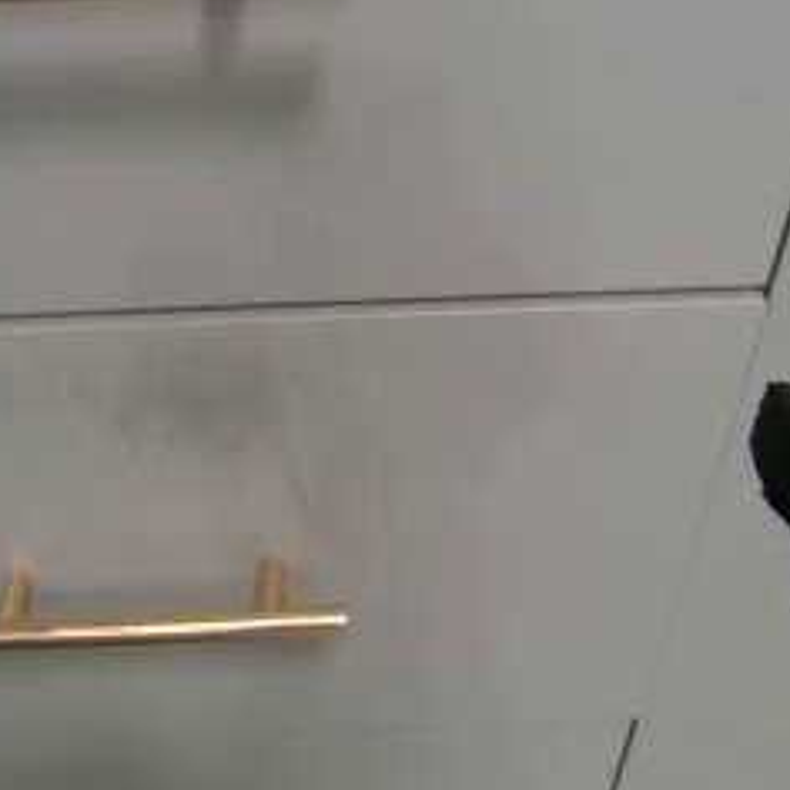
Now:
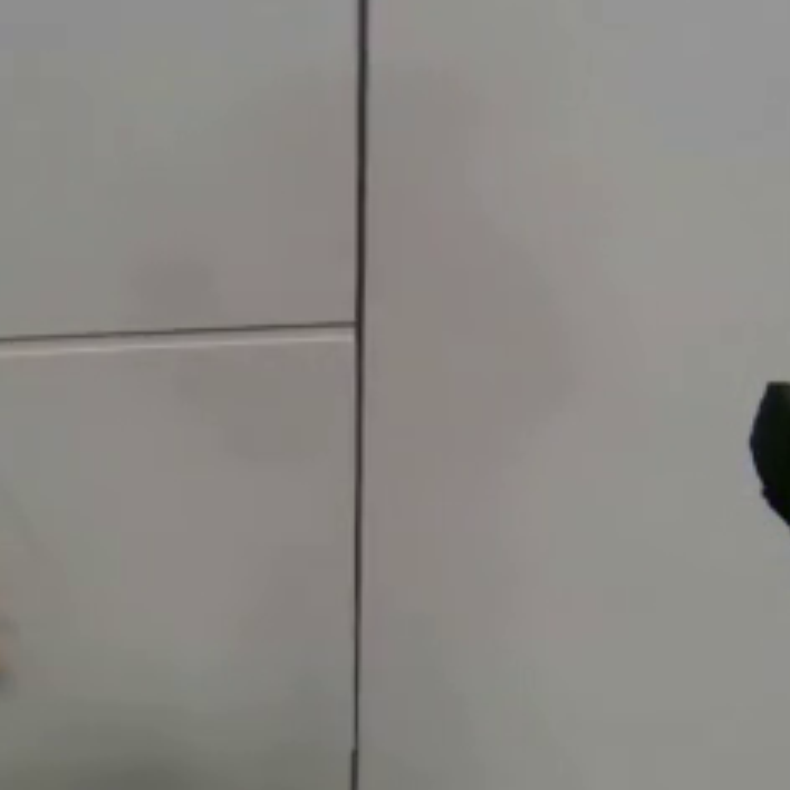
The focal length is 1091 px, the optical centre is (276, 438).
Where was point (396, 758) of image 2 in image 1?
[668, 728]
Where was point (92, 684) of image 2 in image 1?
[396, 655]
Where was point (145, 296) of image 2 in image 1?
[572, 254]
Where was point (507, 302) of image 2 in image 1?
out of view
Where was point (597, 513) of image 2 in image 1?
out of view
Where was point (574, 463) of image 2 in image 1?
out of view
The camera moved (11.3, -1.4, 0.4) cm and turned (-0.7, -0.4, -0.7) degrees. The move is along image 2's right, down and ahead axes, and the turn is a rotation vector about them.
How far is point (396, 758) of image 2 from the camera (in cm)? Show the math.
Same point in image 1: (668, 728)
Lens distortion: small
Without the rotation = (668, 728) rotated by (0.7, 0.4, 0.7) degrees = (672, 719)
Shift in x = 672 - 396 = 276 px
Pixels from centre = 672 - 276 = 396 px
Depth = (focal length * move right - pixels from centre * move ahead) / shift = (1091 * 11.3 - 396 * 0.4) / 276 = (12328.3 - 158.4) / 276 = 12169.9 / 276 = 44.1 cm
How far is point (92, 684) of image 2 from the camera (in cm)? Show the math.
Same point in image 1: (396, 655)
Lens distortion: small
Without the rotation = (396, 655) rotated by (0.7, 0.4, 0.7) degrees = (401, 643)
Shift in x = 401 - 92 = 309 px
Pixels from centre = 401 - 276 = 125 px
Depth = (focal length * move right - pixels from centre * move ahead) / shift = (1091 * 11.3 - 125 * 0.4) / 309 = (12328.3 - 50) / 309 = 12278.3 / 309 = 39.7 cm
